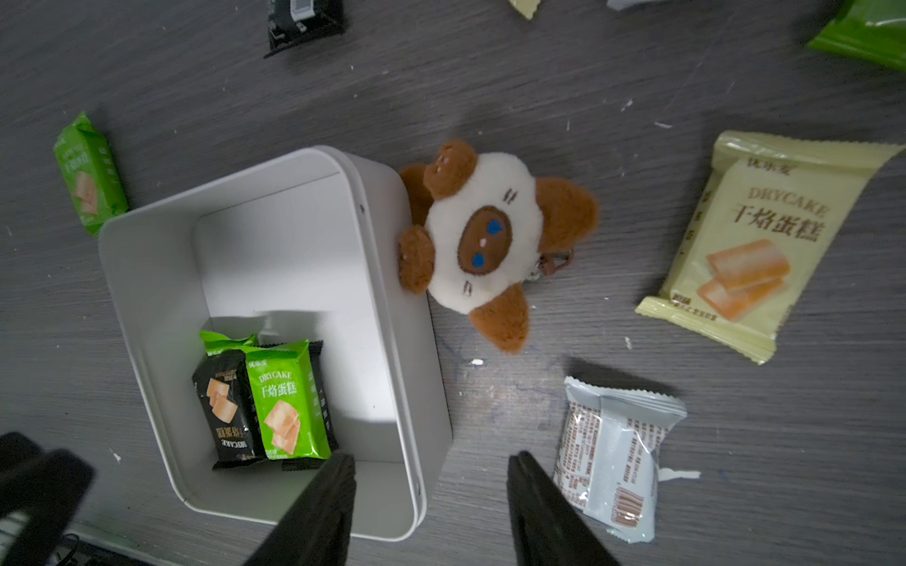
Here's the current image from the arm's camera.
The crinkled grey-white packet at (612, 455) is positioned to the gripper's right.
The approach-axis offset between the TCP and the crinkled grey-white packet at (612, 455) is 4.7 cm.
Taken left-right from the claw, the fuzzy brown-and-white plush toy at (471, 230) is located 1.3 cm right.
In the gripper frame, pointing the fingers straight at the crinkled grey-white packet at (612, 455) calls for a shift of 8.7 cm right and 5.8 cm down.
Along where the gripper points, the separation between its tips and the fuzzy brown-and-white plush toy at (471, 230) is 7.7 cm.
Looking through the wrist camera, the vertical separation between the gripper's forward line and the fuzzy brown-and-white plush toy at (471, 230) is 4.4 cm up.
